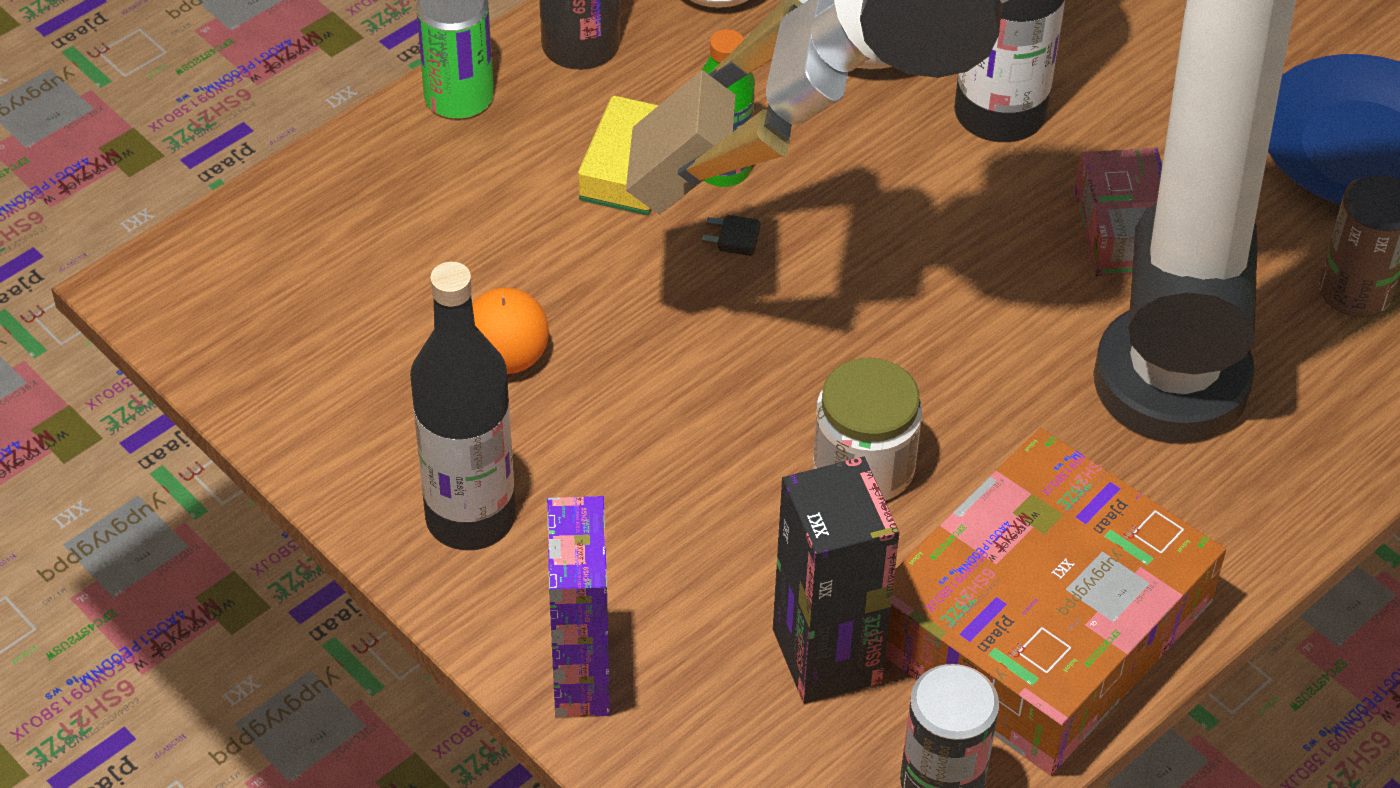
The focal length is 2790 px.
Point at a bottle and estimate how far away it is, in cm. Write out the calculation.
Position in the image: (462, 422)
Edges: (414, 410), (508, 401)
Size in the image = sqrt((508 - 414)**2 + (410 - 401)**2) = 94 px
True size ~ 7.4 cm
Depth = focal length * true size / size in the image = 2790 * 7.4 / 94 = 219.6 cm
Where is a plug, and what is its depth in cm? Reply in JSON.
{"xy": [734, 234], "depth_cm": 252.2}
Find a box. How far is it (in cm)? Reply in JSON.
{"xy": [834, 578], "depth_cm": 209.8}
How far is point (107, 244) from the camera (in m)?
3.59
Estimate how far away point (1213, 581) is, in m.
2.26
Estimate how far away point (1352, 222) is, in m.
2.41
